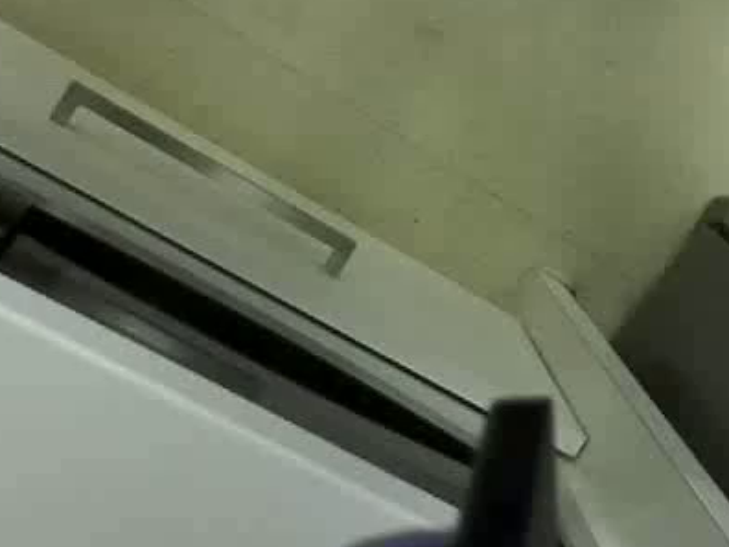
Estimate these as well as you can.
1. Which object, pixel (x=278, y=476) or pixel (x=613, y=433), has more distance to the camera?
pixel (x=613, y=433)
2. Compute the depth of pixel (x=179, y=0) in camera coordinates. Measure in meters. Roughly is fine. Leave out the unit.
1.6
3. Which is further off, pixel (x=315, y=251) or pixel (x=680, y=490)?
pixel (x=315, y=251)
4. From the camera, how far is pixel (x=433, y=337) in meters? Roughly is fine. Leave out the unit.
1.3
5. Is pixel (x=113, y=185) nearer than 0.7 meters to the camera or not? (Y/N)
N.
